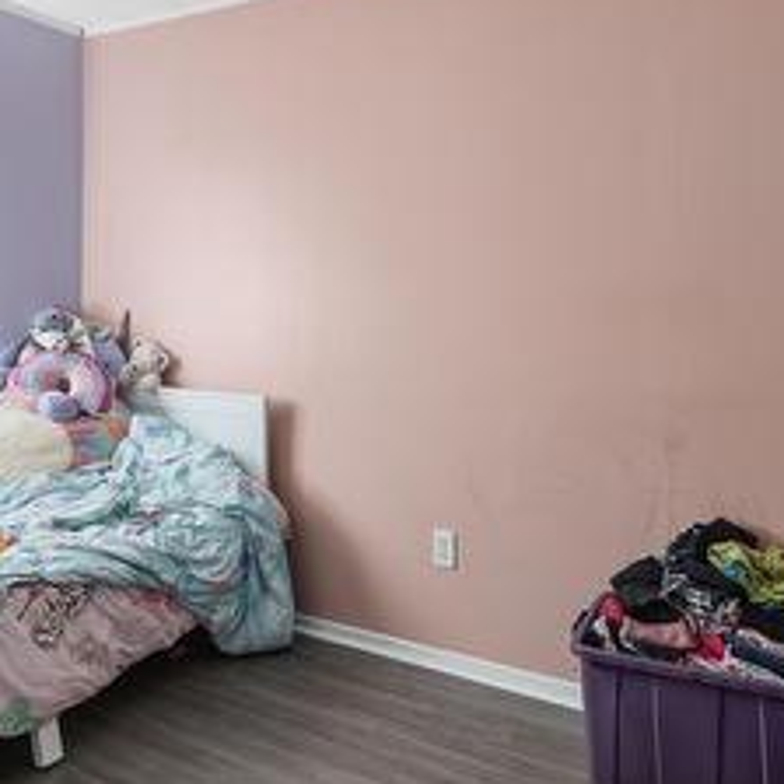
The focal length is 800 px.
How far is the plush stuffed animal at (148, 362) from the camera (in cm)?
311.7
